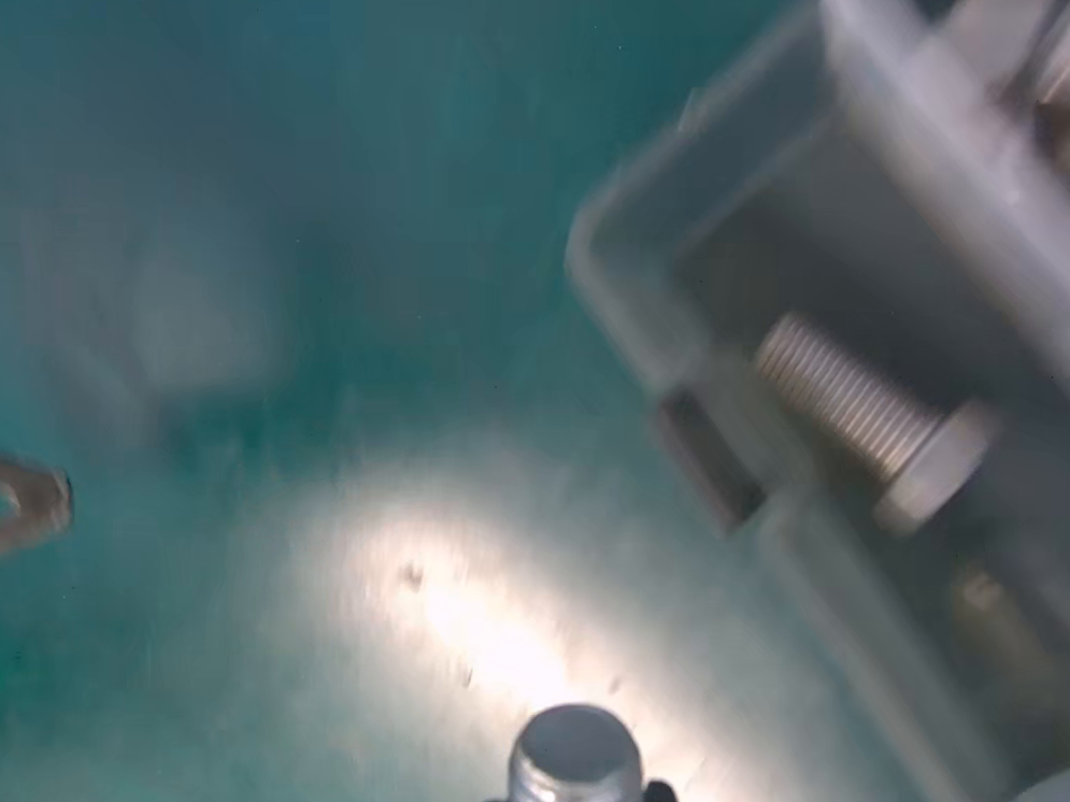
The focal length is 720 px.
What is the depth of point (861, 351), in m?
0.170
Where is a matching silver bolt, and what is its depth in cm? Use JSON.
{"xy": [919, 449], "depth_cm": 15.2}
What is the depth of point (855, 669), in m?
0.175
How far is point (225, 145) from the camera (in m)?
0.249
